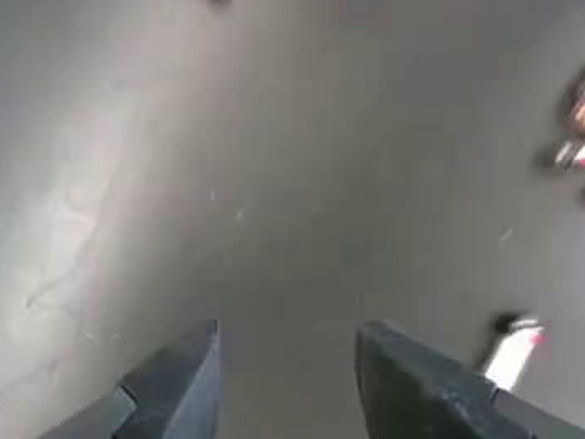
1. Please determine whether the spot at 87,365 is closer to the camera than the spot at 258,77.
A. No
B. Yes
B
2. Please determine whether the spot at 426,426 is closer to the camera than the spot at 544,208.
A. No
B. Yes
B
3. Please determine whether the spot at 0,24 is closer to the camera than the spot at 570,52.
A. No
B. Yes
B
4. Now find how far the spot at 258,77 is from the spot at 203,69.
A. 45 millimeters
B. 27 millimeters
B
5. Using depth, how far is the spot at 544,208 from the spot at 426,426?
A. 56 millimeters
B. 119 millimeters
C. 253 millimeters
D. 538 millimeters
C
